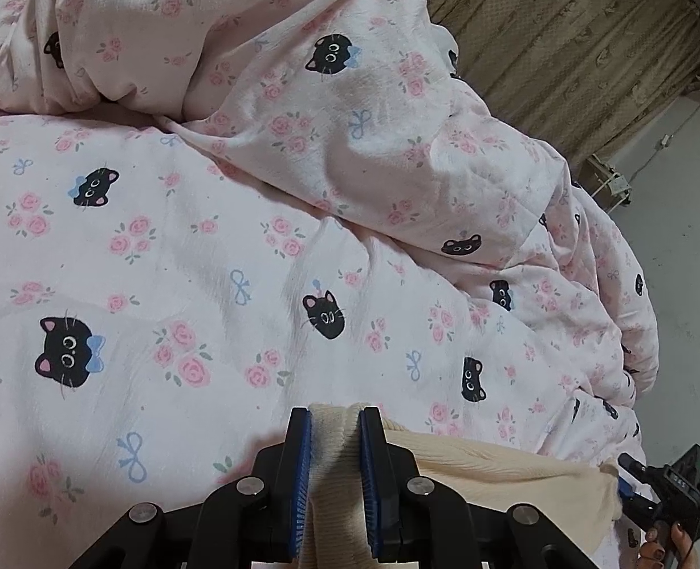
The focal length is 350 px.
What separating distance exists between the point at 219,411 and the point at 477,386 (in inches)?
7.27

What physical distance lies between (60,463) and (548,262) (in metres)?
0.383

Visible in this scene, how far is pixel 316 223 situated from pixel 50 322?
0.536ft

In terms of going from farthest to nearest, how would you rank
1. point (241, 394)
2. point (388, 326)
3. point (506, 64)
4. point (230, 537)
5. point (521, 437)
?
1. point (506, 64)
2. point (521, 437)
3. point (388, 326)
4. point (241, 394)
5. point (230, 537)

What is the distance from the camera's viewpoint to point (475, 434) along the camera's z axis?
0.716 feet

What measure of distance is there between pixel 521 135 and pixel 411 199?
15.0 cm

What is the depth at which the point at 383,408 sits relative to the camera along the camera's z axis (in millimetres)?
188

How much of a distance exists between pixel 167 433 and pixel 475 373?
0.686 ft

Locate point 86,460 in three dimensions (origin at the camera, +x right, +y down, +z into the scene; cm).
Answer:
(-9.0, 5.7, 8.3)

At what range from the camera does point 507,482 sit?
0.547 feet

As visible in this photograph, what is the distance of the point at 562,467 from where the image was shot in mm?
216

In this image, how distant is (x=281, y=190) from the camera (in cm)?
22.2

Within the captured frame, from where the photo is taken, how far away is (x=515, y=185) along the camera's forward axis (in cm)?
23.9

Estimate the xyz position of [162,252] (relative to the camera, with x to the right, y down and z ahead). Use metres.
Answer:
(-0.098, -0.020, 0.167)

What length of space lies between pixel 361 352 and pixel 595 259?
410mm

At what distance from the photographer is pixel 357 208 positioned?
224mm

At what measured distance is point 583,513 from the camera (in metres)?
0.227

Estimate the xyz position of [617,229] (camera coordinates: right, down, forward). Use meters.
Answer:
(0.383, -0.093, 0.394)

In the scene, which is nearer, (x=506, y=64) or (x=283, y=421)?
(x=283, y=421)

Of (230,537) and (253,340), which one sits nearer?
(230,537)

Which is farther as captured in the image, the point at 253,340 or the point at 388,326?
the point at 388,326

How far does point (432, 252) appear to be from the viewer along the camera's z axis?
262 mm

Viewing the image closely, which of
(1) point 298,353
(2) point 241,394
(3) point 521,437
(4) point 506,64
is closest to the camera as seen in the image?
(2) point 241,394
